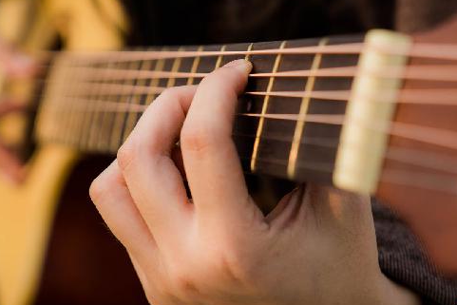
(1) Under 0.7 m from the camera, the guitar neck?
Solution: Yes
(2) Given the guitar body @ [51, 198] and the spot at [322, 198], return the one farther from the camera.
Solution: The guitar body @ [51, 198]
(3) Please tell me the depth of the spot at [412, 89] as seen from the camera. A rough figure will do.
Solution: About 0.35 m
